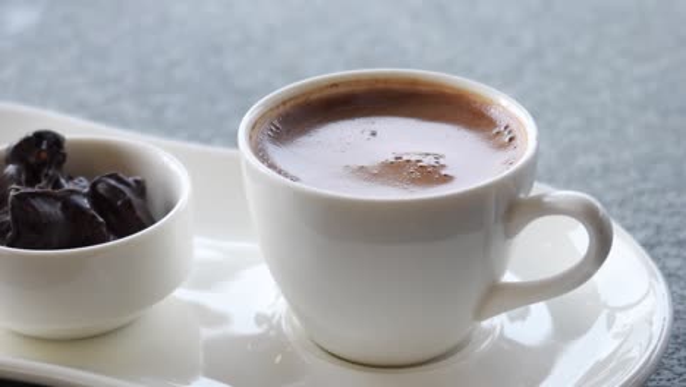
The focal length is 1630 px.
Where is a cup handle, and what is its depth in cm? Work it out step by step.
Position in the image: (566, 277)
Opposite edges: (485, 318), (594, 200)
Apparent span = sqrt((594 - 485)**2 + (318 - 200)**2) = 161 px
True span ~ 3.4 cm
Depth = focal length * true span / apparent span = 1630 * 3.4 / 161 = 34.4 cm
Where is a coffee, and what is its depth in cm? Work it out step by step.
Position in the image: (389, 138)
Opposite edges: (251, 138), (524, 138)
Apparent span = 524 - 251 = 273 px
True span ~ 6.2 cm
Depth = focal length * true span / apparent span = 1630 * 6.2 / 273 = 37.0 cm
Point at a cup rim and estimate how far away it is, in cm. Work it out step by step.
Position in the image: (381, 75)
Opposite edges: (238, 131), (537, 128)
Apparent span = sqrt((537 - 238)**2 + (131 - 128)**2) = 299 px
True span ~ 6.9 cm
Depth = focal length * true span / apparent span = 1630 * 6.9 / 299 = 37.6 cm
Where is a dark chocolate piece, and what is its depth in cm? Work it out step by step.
Position in the image: (53, 220)
Opposite edges: (10, 216), (106, 226)
Apparent span = sqrt((106 - 10)**2 + (226 - 216)**2) = 97 px
True span ~ 2.1 cm
Depth = focal length * true span / apparent span = 1630 * 2.1 / 97 = 35.3 cm
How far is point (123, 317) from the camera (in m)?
0.361
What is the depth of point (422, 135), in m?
0.372
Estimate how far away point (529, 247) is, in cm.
39.6
